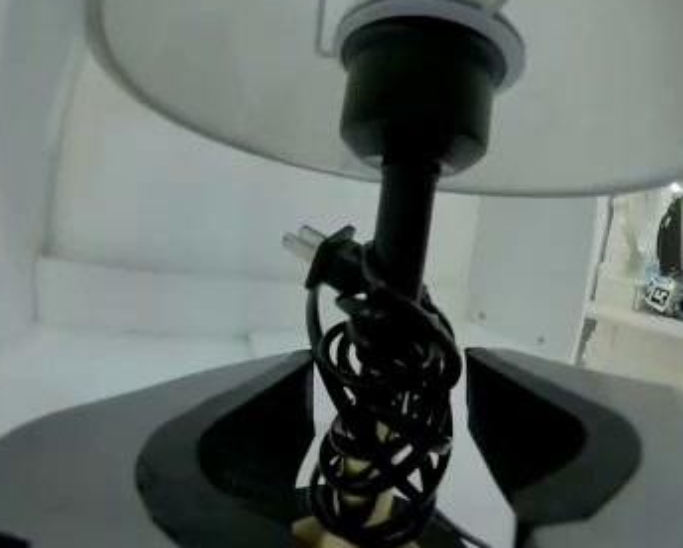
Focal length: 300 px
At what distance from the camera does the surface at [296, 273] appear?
46.3 cm
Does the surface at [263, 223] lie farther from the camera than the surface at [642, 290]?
no
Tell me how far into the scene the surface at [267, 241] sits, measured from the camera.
43.9 cm
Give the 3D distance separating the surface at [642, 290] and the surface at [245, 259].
108.9 cm
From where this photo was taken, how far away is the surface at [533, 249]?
44.4 cm
